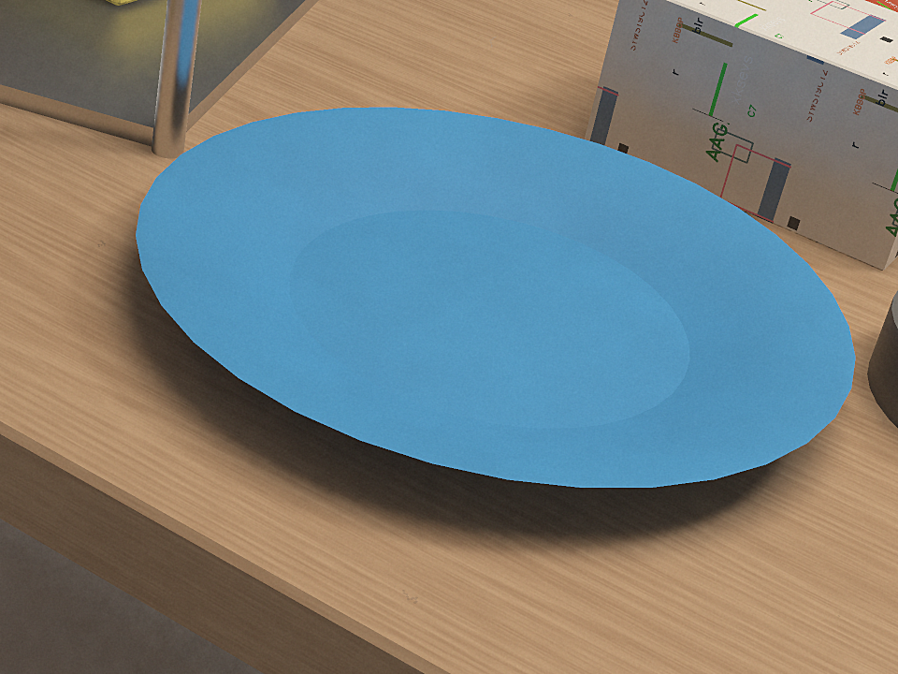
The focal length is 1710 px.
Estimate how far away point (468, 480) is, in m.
0.447
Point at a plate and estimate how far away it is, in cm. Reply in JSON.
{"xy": [495, 297], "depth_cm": 52.4}
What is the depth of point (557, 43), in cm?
72.7
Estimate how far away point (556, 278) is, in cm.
54.1
